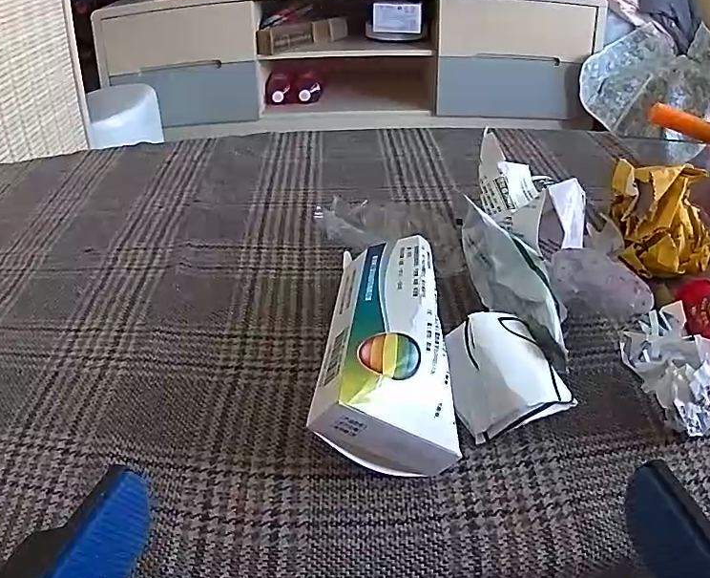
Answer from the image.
The camera is separated from point <211, 419> by 306 mm.
The camera sees point <589, 290> at a depth of 326 mm.
Out of point <509, 384> and point <50, 334>, the one further from the camera is point <50, 334>.
The camera sees point <252, 410> at a depth of 312 mm.
